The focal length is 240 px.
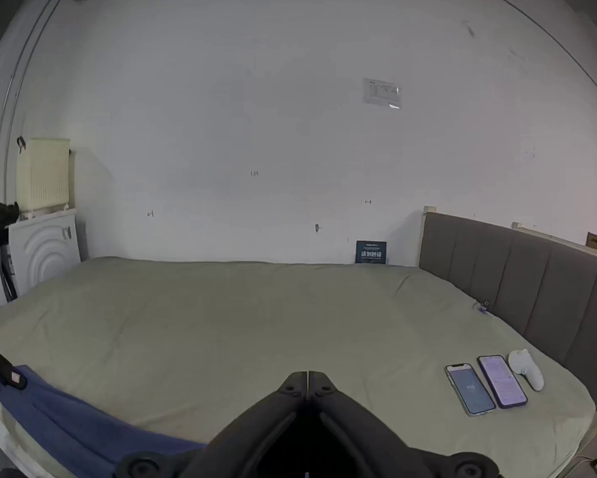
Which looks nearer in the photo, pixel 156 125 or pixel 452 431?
pixel 452 431

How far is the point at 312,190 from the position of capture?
1.208 m

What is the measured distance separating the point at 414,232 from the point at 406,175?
32.3 cm

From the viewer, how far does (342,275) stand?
1016mm

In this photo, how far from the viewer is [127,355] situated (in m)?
0.401

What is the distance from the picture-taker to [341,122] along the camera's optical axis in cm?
114.6

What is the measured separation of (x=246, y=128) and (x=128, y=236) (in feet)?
3.130

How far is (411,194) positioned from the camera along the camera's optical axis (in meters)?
1.204

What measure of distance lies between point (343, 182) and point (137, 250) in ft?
4.142

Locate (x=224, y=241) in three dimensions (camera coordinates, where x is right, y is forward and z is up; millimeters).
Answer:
(-400, 1246, -6)

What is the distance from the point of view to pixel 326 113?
1.138m

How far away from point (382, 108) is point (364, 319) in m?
1.097

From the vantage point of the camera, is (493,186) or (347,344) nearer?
(347,344)

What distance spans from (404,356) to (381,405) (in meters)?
0.162

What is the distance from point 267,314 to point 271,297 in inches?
4.67

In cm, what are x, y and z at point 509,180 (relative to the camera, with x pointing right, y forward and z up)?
(141.4, 116.2, 45.6)

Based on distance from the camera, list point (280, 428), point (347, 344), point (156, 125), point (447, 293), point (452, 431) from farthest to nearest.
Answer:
point (156, 125), point (447, 293), point (347, 344), point (452, 431), point (280, 428)

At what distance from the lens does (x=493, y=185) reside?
3.866ft

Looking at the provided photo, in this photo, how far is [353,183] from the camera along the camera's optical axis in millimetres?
1200

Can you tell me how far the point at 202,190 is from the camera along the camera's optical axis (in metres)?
1.204

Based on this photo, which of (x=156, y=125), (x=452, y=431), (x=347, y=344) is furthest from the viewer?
(x=156, y=125)

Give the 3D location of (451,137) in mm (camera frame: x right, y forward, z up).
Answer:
(879, 1140, 628)

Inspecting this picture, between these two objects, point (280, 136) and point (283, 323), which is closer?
point (283, 323)
